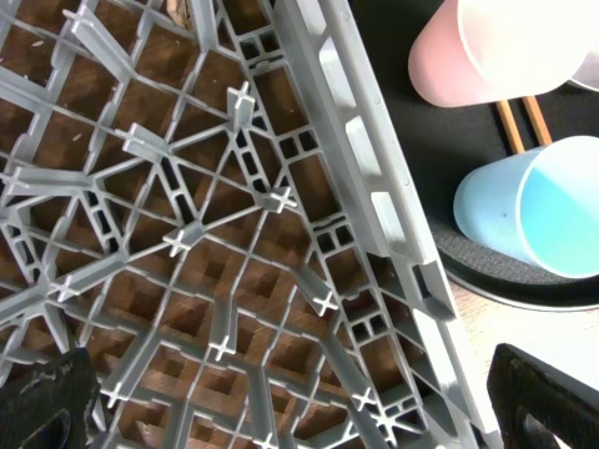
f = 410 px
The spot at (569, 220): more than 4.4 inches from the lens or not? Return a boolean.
True

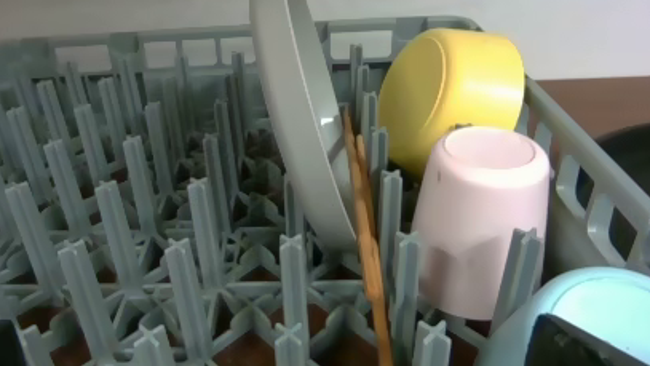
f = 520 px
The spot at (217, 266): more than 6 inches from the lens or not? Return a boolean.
True

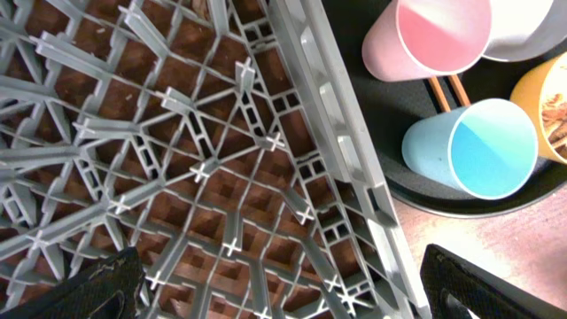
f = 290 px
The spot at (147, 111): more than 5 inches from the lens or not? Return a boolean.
True

